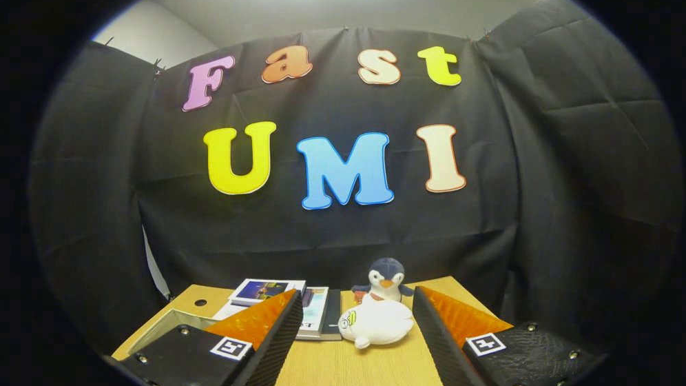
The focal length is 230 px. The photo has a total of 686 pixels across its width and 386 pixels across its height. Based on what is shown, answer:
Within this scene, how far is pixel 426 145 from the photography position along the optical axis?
0.854 m

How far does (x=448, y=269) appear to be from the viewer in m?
0.820

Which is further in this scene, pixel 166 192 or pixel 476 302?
pixel 166 192

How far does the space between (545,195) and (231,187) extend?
4.224 ft

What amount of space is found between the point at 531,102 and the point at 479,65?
38.4 centimetres

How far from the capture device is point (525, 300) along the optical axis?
633 millimetres

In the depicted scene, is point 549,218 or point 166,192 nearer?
point 549,218

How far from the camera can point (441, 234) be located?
82.6 cm

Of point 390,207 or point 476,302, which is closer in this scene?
point 476,302

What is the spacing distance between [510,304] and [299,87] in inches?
57.75

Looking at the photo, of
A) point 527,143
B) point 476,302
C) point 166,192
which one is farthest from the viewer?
point 166,192

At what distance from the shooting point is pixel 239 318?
0.318 ft

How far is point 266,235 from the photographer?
0.867 m

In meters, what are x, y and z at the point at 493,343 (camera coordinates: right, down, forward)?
(0.059, 0.069, 0.055)

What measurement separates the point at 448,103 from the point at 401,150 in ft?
1.193

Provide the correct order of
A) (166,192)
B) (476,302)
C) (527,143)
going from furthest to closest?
(166,192) > (527,143) > (476,302)

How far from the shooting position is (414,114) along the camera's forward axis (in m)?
0.865

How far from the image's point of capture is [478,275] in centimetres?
77.3

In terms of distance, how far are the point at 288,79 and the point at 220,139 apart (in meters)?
0.419

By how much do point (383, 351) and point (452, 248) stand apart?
55.9cm

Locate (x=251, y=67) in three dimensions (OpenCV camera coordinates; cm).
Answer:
(-44.8, -69.5, 86.3)

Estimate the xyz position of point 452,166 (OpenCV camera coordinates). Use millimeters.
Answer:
(447, -130, 846)

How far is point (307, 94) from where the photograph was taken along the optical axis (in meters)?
0.867
